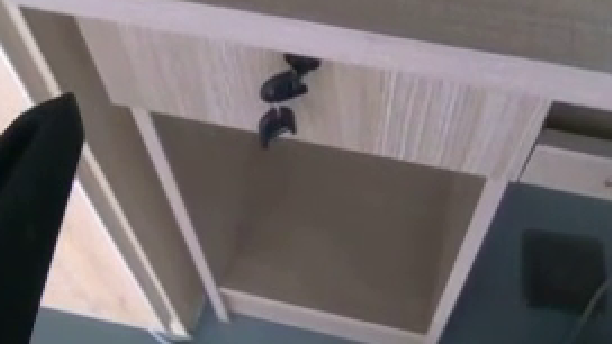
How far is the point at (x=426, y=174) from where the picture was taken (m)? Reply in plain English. The depth is 1.011 metres.
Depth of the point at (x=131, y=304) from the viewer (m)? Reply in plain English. Roughly 0.886 metres.
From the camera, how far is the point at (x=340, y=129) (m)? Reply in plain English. Maybe 0.486 metres.
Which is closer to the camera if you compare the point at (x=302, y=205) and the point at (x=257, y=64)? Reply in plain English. The point at (x=257, y=64) is closest.
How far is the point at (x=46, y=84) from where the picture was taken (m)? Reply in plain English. I'd say 0.504 metres.
